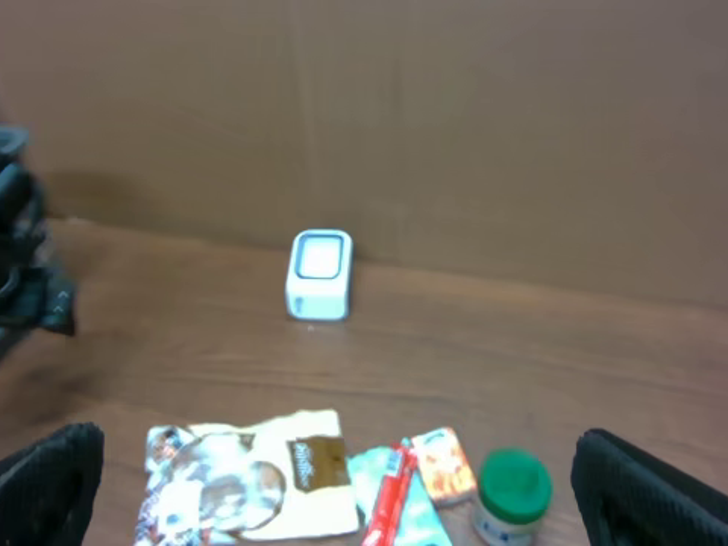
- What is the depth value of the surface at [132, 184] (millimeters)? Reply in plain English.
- The camera depth at the surface at [132, 184] is 940 mm.
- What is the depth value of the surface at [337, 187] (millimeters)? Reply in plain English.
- The camera depth at the surface at [337, 187] is 800 mm.
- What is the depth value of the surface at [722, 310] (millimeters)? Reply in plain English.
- The camera depth at the surface at [722, 310] is 736 mm.
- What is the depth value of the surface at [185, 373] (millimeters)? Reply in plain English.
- The camera depth at the surface at [185, 373] is 688 mm.
